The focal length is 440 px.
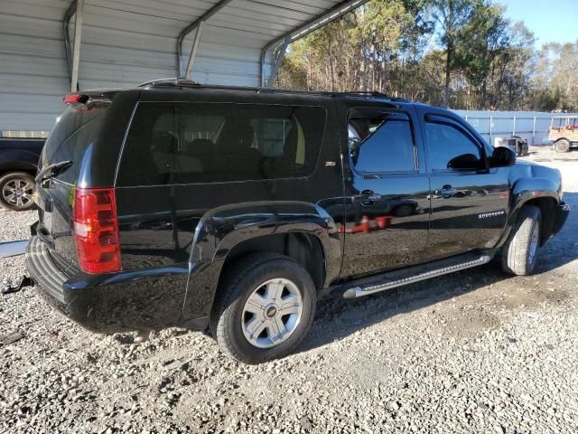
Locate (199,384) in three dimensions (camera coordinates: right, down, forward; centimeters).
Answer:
(-59, 110, 291)

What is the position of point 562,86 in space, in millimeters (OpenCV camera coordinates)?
(39146, -18699, 63531)

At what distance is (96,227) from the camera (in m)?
2.42

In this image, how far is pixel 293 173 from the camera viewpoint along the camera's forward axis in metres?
3.11

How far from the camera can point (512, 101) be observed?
57500 mm

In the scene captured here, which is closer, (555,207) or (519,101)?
(555,207)

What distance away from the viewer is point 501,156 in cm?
448

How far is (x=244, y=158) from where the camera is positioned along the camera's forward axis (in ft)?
9.59

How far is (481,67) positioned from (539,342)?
46664 mm

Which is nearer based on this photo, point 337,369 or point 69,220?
point 69,220

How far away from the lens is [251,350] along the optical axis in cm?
306

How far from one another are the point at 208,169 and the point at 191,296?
0.79m

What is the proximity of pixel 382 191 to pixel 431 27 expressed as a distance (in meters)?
42.7

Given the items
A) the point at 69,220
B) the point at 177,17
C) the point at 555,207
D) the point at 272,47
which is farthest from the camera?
the point at 272,47

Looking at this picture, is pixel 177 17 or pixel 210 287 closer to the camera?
pixel 210 287

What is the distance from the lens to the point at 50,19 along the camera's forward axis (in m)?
11.8

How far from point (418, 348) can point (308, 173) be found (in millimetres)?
1589

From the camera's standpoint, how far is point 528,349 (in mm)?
3393

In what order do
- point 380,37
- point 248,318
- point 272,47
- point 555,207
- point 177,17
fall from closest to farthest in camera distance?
point 248,318 < point 555,207 < point 177,17 < point 272,47 < point 380,37

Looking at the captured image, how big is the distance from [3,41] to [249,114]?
40.0 ft

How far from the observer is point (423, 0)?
3650 centimetres

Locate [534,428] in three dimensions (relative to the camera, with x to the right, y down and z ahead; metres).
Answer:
(1.38, 1.19, 2.50)

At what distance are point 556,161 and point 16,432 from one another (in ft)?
80.1
